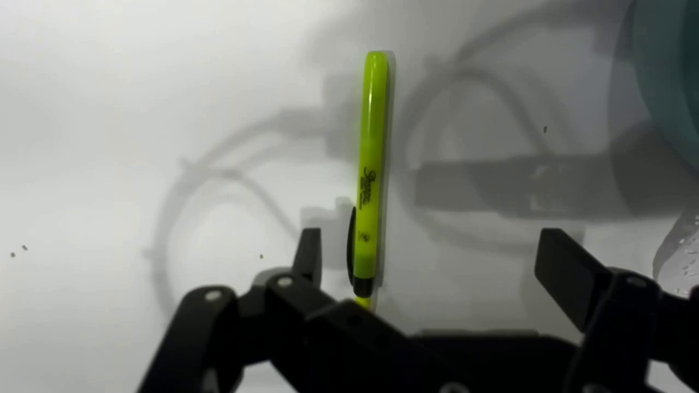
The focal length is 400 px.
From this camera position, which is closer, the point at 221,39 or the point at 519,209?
the point at 221,39

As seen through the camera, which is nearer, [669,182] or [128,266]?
[669,182]

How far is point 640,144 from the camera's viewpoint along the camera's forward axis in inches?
8.13

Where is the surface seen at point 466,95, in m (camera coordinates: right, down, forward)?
(0.056, -0.051, 0.199)

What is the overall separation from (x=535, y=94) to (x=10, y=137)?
10.71 inches

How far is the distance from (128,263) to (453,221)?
0.622ft

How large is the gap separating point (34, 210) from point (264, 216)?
0.129 meters

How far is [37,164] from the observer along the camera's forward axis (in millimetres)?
216

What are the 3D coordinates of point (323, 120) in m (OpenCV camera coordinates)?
(-0.015, -0.040, 0.205)

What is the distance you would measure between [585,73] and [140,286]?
0.270 metres

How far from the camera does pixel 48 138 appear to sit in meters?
0.211

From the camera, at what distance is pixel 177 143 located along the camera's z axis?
0.690 ft

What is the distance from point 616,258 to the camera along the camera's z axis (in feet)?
0.749

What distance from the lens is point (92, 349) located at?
0.844ft

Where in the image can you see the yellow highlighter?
[373, 163]

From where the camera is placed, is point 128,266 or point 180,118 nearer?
point 180,118

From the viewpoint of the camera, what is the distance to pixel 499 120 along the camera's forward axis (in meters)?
0.203

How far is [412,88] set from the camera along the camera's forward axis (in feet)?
0.652
